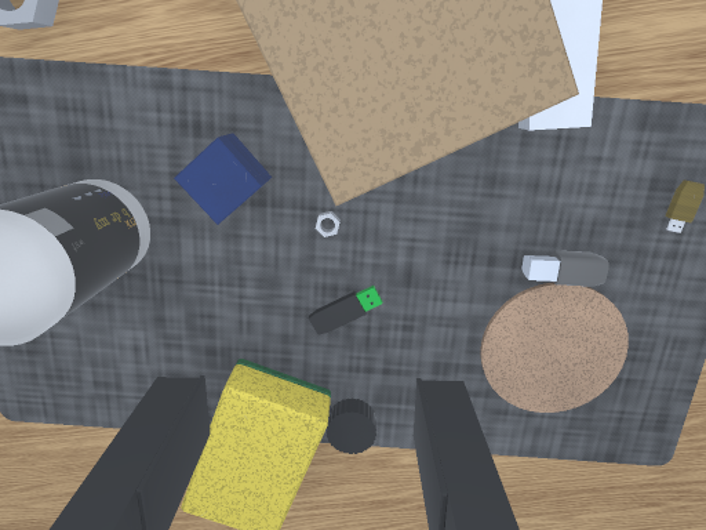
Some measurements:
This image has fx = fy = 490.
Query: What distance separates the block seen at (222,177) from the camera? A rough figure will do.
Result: Roughly 0.25 m.
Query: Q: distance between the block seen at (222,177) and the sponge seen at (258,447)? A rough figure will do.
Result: Roughly 0.16 m.
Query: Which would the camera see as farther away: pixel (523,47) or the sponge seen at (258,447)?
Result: The sponge seen at (258,447).
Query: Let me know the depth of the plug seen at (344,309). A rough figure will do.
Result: Roughly 0.30 m.
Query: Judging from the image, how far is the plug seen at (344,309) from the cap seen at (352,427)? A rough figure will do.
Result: Roughly 0.08 m.
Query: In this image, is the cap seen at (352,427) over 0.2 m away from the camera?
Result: Yes.
